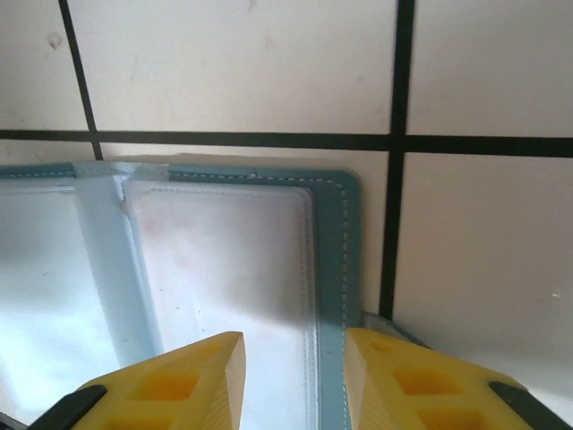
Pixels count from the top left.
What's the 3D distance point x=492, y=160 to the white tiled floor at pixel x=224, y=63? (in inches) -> 2.7 inches
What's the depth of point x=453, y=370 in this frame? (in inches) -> 2.6 inches
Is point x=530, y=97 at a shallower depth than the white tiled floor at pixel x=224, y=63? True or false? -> True
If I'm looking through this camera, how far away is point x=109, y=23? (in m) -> 0.102 meters
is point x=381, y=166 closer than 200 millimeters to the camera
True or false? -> True
